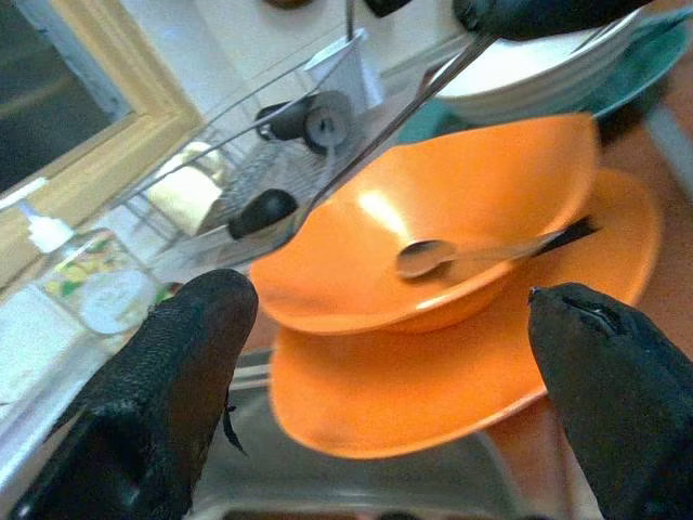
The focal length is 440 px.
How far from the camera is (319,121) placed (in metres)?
0.517

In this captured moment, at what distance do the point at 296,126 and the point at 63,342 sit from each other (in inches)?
14.95

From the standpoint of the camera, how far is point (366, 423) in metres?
0.192

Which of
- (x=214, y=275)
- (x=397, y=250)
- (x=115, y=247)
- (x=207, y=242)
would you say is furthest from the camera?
(x=207, y=242)

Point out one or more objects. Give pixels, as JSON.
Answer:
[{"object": "bowl", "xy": [466, 195]}]

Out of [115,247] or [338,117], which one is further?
[338,117]

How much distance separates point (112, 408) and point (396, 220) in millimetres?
264

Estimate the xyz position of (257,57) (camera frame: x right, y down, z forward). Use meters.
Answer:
(-0.169, -0.368, 0.777)

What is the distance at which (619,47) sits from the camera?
301mm

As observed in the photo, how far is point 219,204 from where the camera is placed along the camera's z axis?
509mm

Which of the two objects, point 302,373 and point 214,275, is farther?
point 302,373

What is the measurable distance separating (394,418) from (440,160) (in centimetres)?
18.0

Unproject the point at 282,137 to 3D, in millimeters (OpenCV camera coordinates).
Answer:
(-97, -176, 608)

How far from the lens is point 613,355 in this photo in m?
0.071

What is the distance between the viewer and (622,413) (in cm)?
6.9

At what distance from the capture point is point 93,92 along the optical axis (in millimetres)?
625

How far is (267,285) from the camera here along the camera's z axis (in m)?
0.250

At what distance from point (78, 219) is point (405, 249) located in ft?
1.329
